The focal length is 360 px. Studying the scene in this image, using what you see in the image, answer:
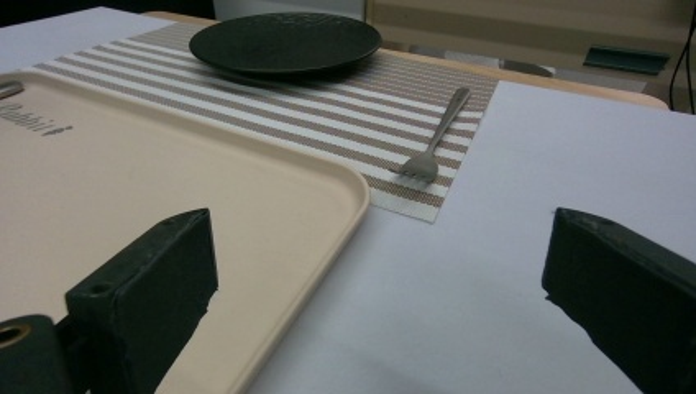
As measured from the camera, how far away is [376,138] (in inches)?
10.83

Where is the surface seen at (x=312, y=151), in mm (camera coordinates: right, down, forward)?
(-24, -33, 258)

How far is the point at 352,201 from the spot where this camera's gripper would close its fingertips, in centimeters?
10.0

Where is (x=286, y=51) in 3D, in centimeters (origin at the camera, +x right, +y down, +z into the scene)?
(-6.8, -16.6, 40.4)

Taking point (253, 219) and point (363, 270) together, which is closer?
point (363, 270)

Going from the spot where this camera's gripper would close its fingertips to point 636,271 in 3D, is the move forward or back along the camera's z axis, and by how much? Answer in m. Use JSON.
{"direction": "back", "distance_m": 0.042}

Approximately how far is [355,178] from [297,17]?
336 millimetres

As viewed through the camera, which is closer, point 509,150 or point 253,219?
point 253,219

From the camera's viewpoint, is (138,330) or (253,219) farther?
(253,219)

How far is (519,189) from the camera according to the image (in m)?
0.231

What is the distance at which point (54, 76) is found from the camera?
0.328 meters

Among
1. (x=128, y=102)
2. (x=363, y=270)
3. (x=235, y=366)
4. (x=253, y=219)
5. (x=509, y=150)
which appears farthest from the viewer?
(x=128, y=102)

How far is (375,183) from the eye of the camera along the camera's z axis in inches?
9.13

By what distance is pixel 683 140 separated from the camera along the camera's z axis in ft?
0.929

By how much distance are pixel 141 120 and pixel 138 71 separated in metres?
0.123

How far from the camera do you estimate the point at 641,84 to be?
44.54 inches

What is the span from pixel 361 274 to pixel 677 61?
1.389 m

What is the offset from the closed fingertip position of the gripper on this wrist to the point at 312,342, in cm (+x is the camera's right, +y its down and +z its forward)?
(-2.3, 5.2, 3.6)

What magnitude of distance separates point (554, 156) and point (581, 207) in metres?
0.055

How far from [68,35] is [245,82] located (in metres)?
0.299

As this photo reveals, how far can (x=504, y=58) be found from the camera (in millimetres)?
1275

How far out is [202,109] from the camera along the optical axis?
30.8cm

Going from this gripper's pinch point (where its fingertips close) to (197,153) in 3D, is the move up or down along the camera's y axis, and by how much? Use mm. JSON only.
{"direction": "up", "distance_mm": 40}

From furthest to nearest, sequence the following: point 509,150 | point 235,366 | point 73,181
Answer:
point 509,150 → point 73,181 → point 235,366

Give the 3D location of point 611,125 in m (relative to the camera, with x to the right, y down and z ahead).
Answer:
(0.224, -0.061, 0.299)

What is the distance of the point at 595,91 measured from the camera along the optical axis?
1.291ft

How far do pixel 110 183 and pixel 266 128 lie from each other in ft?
0.374
